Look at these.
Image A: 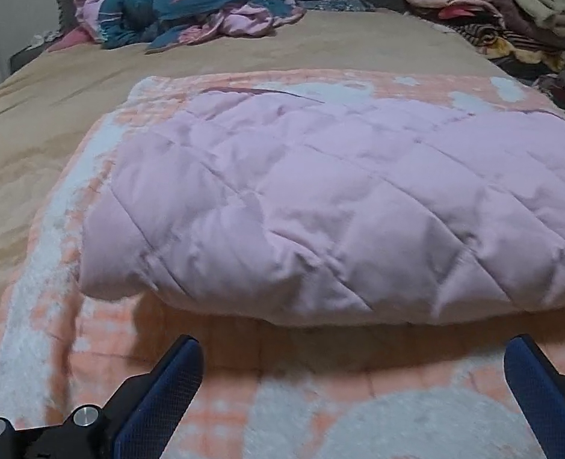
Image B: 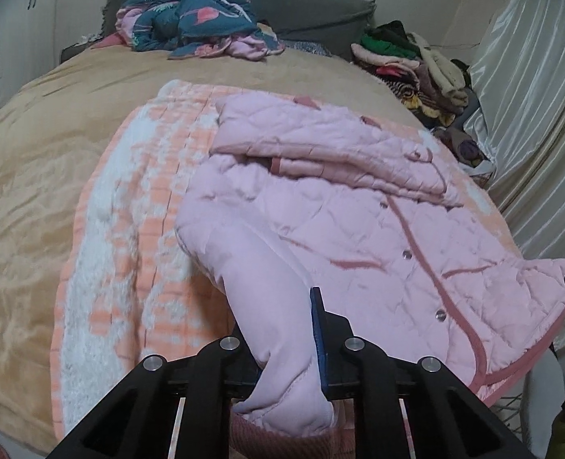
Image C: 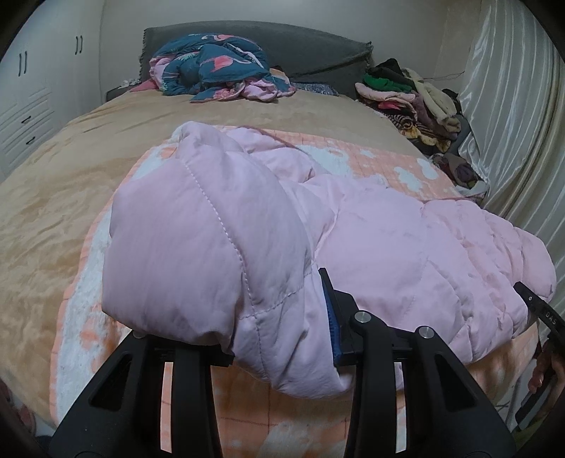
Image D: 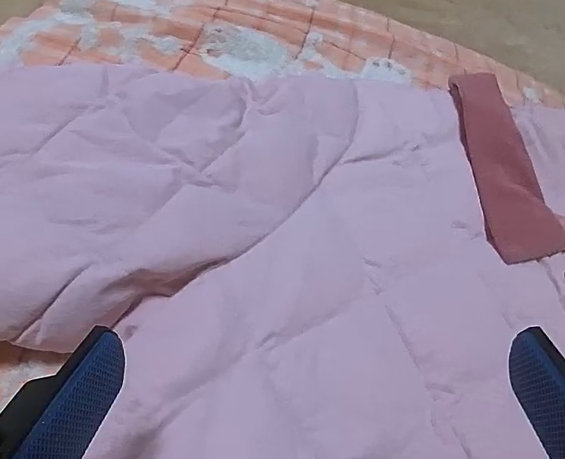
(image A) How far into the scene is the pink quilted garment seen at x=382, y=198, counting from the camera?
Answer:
8.8 inches
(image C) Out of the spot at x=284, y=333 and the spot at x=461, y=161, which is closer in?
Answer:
The spot at x=284, y=333
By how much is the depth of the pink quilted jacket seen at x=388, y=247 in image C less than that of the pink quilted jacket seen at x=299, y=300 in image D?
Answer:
3.5 inches
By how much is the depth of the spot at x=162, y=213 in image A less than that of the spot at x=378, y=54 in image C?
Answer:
51.0 inches
